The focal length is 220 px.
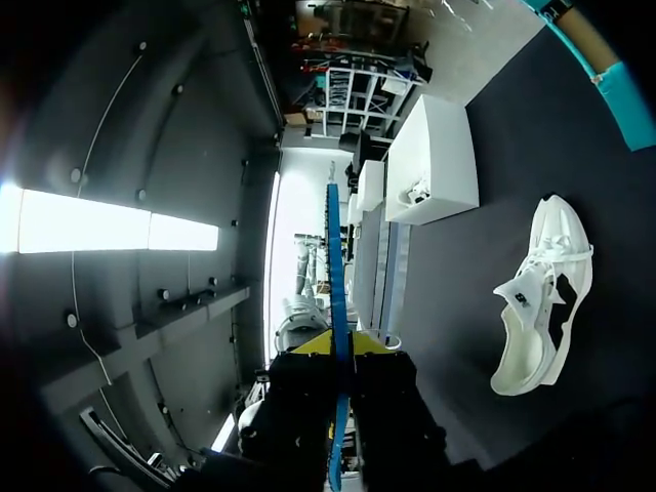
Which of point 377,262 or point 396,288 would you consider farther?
point 377,262

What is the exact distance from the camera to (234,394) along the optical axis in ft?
13.420

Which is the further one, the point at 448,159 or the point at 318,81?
the point at 318,81

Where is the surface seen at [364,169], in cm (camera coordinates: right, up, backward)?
(15.7, 62.1, -153.3)

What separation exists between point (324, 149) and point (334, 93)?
177.0 centimetres

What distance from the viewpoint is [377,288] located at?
141.8 centimetres

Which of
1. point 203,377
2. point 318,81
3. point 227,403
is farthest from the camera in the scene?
point 227,403

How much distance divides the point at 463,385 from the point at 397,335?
550mm

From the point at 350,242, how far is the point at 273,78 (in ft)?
12.069

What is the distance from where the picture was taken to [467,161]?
0.430 m

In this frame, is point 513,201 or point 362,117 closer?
point 513,201

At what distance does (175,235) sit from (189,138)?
187.5cm

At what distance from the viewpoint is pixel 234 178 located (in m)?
4.045

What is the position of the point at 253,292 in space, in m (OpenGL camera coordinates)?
(-2.117, -0.954, -4.709)

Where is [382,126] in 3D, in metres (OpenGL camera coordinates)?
(0.872, 2.784, -4.136)

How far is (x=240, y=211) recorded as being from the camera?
459.3cm

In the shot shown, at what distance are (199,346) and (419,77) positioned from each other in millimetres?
5635

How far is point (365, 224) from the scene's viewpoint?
2.112 meters

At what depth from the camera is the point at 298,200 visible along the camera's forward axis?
4.757 m

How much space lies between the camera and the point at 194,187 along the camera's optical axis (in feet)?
8.944

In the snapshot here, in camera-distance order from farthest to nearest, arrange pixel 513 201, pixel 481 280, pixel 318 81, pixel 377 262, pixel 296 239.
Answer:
pixel 318 81, pixel 296 239, pixel 377 262, pixel 481 280, pixel 513 201

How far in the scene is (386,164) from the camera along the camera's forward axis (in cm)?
144.5

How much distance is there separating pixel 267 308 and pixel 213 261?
174.0 cm
